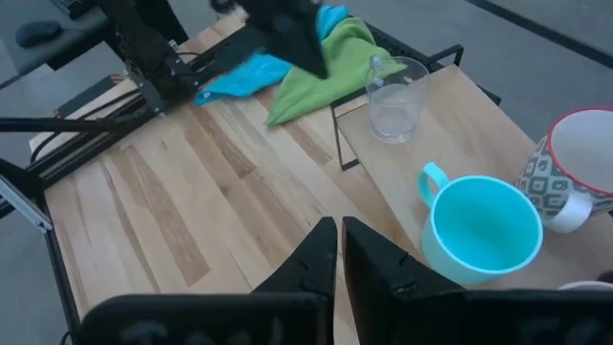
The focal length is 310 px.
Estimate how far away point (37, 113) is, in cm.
224.4
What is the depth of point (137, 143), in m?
0.706
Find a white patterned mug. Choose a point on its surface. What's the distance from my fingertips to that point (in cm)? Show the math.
Where the fingertips would meet: pixel (337, 228), depth ≈ 10.9 cm
White patterned mug: pixel (565, 183), depth ≈ 25.8 cm
Forward = object depth − fingertip depth = 25.8 − 10.9 = 14.9 cm
Right of the fingertips ≈ 20.5 cm
Down from the fingertips ≈ -1.1 cm
Straight-line distance = √(forward² + right² + down²) = √(14.9² + 20.5² + (-1.1)²) = 25.4 cm
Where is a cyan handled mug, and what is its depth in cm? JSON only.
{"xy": [482, 235], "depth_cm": 31.2}
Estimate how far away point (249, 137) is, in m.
0.652
